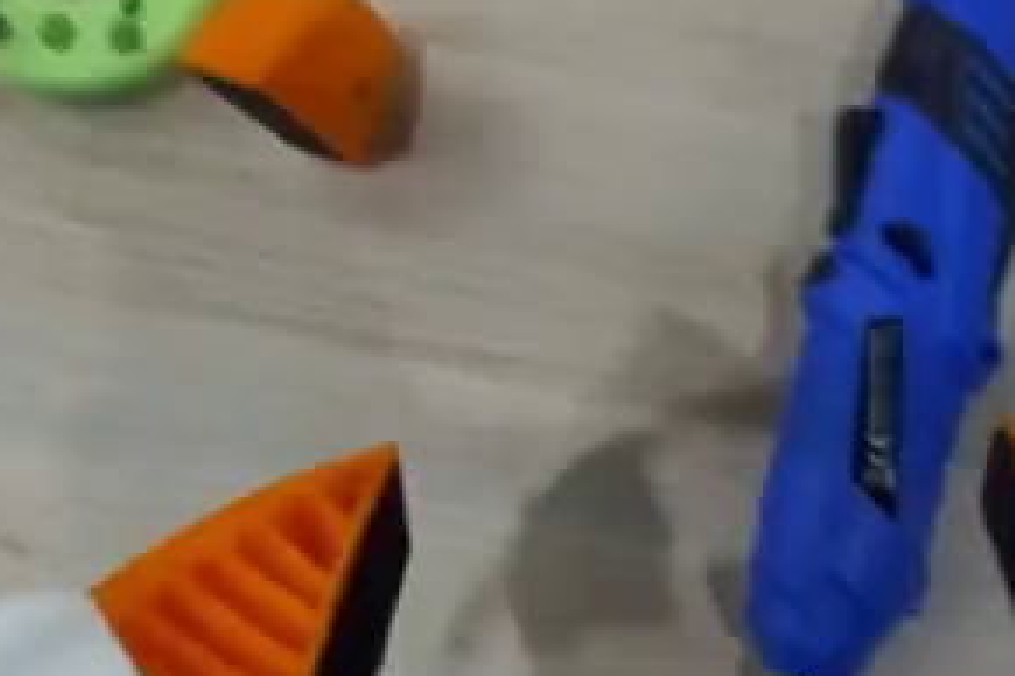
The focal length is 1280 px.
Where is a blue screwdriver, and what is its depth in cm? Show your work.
Pixel: (897, 362)
Edge pixels: (805, 328), (994, 366)
Size in pixels = √((994 - 805)² + (366 - 328)²) = 193 px
Real size ≈ 5.1 cm
Depth = focal length × real size / size in pixels = 1280 × 5.1 / 193 = 33.8 cm
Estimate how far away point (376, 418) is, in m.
0.371
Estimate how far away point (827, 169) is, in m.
0.369
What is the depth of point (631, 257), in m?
0.370
